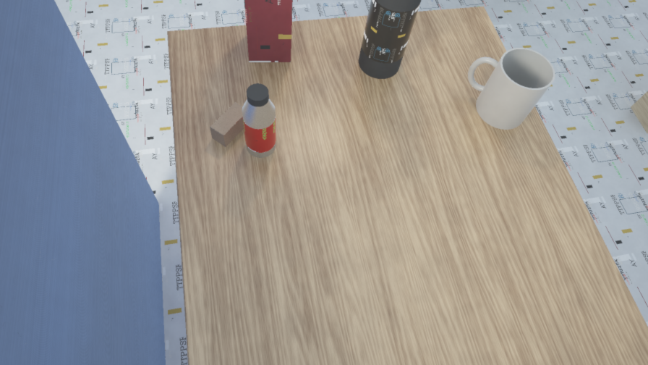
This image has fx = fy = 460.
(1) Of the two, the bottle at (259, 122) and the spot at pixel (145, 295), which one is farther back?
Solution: The spot at pixel (145, 295)
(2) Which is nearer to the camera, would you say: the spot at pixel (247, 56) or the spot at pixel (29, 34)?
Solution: The spot at pixel (29, 34)
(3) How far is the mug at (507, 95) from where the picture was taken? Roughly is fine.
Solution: 73 cm
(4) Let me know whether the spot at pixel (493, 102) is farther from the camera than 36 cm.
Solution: Yes
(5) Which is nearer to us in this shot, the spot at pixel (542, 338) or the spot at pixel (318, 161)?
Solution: The spot at pixel (542, 338)
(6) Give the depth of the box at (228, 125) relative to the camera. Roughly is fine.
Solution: 72 cm
